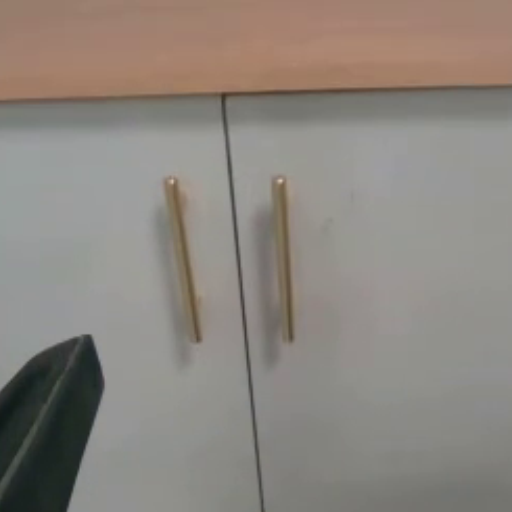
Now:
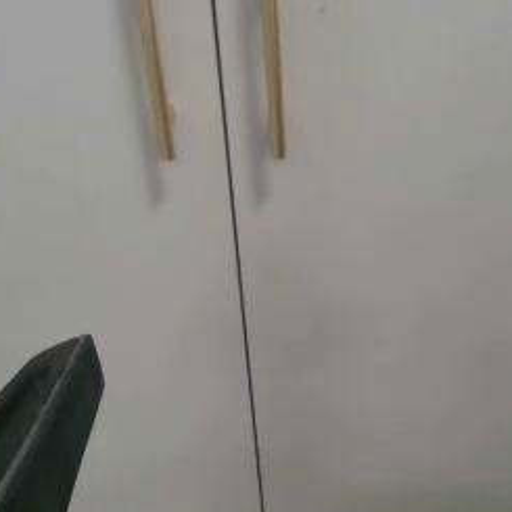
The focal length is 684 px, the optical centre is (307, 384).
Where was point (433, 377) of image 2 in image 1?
[421, 491]
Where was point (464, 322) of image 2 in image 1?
[447, 450]
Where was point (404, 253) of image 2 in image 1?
[394, 399]
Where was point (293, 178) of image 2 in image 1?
[299, 345]
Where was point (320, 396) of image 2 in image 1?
[322, 506]
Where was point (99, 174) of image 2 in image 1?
[133, 343]
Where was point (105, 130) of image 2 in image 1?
[140, 311]
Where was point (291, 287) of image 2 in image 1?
[297, 425]
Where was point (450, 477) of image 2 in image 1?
out of view
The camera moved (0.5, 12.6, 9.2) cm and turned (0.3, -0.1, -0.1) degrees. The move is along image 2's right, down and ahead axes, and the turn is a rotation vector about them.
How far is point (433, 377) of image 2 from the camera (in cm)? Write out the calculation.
In image 1: (421, 491)
Lens distortion: small
Corrected for the turn = (421, 491) rotated by (-0.3, 0.1, 0.1) degrees = (422, 495)
Disparity in y = 495 - 377 = 118 px
Pixels from centre = 495 - 384 = 111 px
Depth = (focal length × move down - pixels from centre × move ahead) / disparity = (684 × 12.6 - 111 × 9.2) / 118 = (8618.4 - 1021.2) / 118 = 7597.2 / 118 = 64.4 cm
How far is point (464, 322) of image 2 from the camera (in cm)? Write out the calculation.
In image 1: (447, 450)
Lens distortion: small
Corrected for the turn = (447, 450) rotated by (-0.3, 0.1, 0.1) degrees = (448, 454)
Disparity in y = 454 - 322 = 132 px
Pixels from centre = 454 - 384 = 70 px
Depth = (focal length × move down - pixels from centre × move ahead) / disparity = (684 × 12.6 - 70 × 9.2) / 132 = (8618.4 - 644) / 132 = 7974.4 / 132 = 60.4 cm
